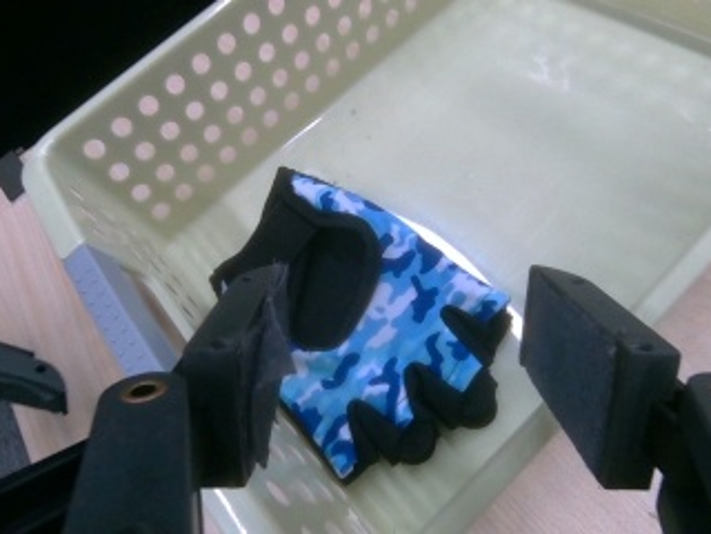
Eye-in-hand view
Operator: depth from camera for point (418,230)
Round it.
Robot: 23 cm
Operator: is point (425,72) more distant from the lens than point (134,239)
True or false?
Robot: true
Operator: What is the depth value of point (352,130)? Round it.
Robot: 27 cm
Operator: Check whether the distance from the camera to point (696,501) exceeds 3 cm. True or false?
Robot: true
Operator: If you measured straight from point (696,501) to point (589,301) with a ruler, what would you get? Round it.
Robot: 3 cm
